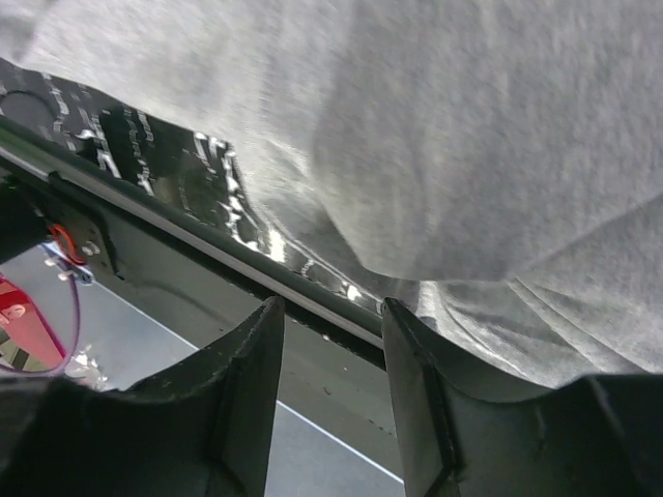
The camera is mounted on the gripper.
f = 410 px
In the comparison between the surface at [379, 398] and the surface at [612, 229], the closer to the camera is the surface at [612, 229].
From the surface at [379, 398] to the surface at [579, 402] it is 9.9 inches.
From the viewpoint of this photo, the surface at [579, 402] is 1.4 inches away.
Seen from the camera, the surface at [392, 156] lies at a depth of 4.7 inches.
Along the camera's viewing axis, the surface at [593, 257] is 4.4 inches out.
